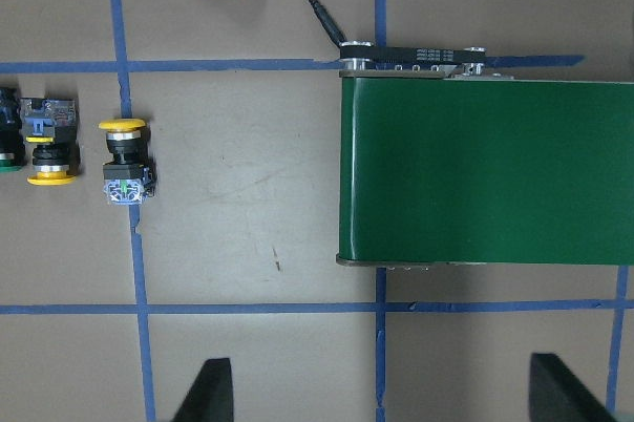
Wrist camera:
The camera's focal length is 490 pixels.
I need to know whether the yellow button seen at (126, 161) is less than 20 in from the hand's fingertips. Yes
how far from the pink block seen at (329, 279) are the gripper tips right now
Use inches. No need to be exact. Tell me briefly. I can't see the pink block here.
